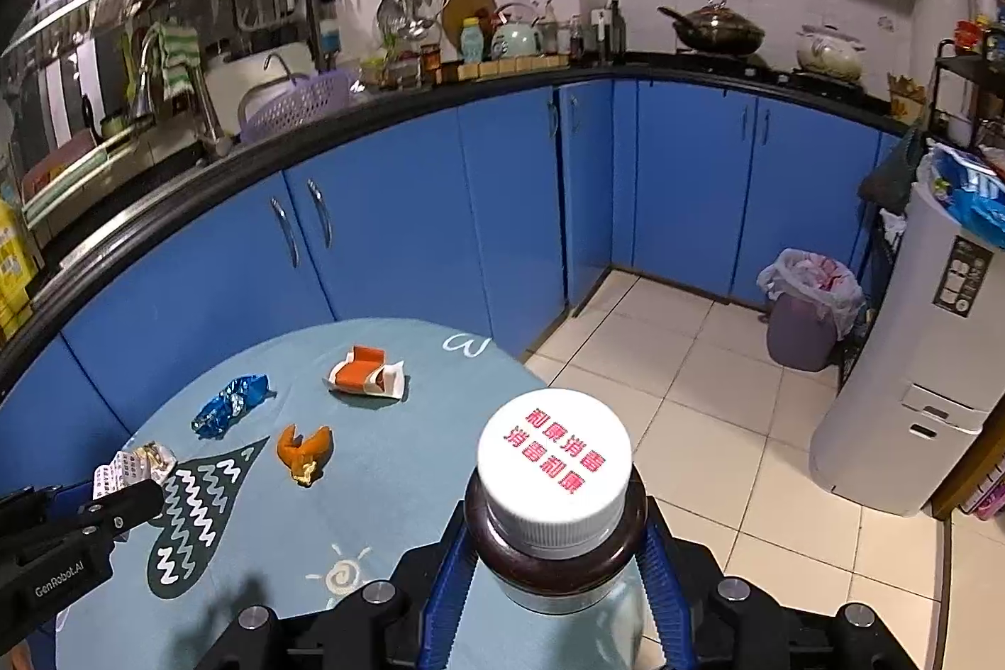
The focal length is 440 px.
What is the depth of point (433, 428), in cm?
31.2
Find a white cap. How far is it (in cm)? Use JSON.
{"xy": [554, 452], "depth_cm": 8.0}
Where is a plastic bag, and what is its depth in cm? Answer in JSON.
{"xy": [810, 276], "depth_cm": 105.3}
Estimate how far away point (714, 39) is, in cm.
98.5
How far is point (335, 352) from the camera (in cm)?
39.0
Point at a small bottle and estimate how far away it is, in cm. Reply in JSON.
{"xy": [471, 30], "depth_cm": 108.1}
